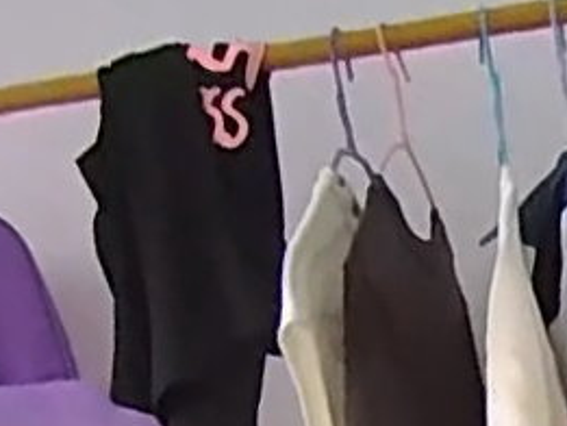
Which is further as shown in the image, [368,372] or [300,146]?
[300,146]

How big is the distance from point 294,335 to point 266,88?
0.907 ft

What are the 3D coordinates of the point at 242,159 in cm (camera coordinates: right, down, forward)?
(-2.9, -3.8, 88.4)

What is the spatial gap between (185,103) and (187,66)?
29 millimetres

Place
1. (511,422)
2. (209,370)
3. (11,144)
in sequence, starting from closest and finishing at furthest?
(511,422)
(209,370)
(11,144)

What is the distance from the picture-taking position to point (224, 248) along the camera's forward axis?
87.2 centimetres

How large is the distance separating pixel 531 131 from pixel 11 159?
0.396 meters

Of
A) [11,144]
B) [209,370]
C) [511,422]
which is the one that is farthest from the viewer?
[11,144]

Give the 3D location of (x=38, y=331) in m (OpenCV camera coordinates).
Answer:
(-0.205, 0.099, 1.023)

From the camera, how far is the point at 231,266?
2.843 ft

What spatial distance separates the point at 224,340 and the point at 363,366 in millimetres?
181

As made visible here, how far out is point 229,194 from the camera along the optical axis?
881mm

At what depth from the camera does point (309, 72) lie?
891mm

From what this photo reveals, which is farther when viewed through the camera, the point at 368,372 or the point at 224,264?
the point at 224,264

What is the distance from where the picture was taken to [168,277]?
2.860ft

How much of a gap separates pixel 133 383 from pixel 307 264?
24.2 centimetres

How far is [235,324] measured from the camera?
2.806ft

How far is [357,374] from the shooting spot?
2.251 ft

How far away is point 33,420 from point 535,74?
0.439 m

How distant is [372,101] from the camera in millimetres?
891

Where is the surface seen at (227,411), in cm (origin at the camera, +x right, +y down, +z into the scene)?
(-3.9, 13.7, 85.1)

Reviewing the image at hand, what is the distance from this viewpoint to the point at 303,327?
0.665m

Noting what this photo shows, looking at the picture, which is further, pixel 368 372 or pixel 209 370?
pixel 209 370
